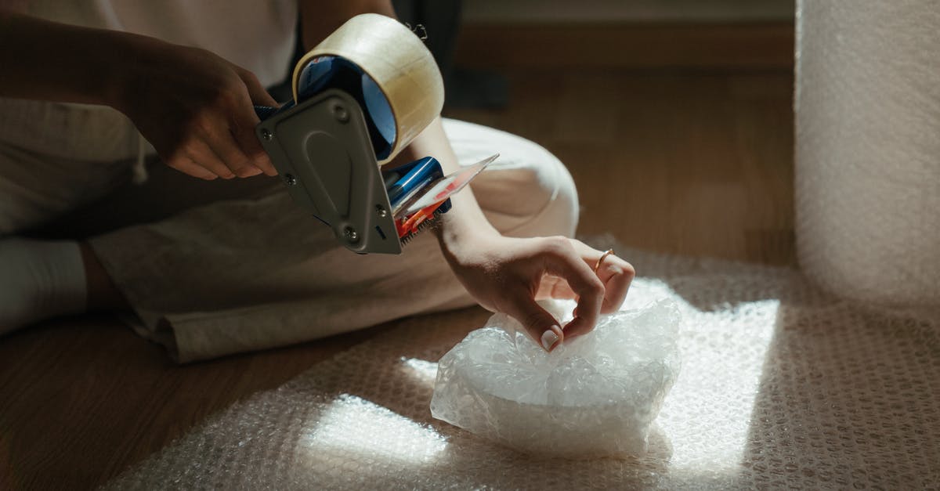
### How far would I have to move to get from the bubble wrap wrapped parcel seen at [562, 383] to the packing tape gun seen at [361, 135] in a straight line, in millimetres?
It comes to 278mm.

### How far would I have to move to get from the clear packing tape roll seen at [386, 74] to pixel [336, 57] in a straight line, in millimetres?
It comes to 40mm.

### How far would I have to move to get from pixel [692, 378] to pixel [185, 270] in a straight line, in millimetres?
It comes to 525mm.

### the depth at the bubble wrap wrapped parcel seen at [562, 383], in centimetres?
117.8cm, roughly.

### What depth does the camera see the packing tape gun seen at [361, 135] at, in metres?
Roughly 1.047m from the viewpoint.

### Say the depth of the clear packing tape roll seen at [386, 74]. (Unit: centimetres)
About 102.6cm from the camera.

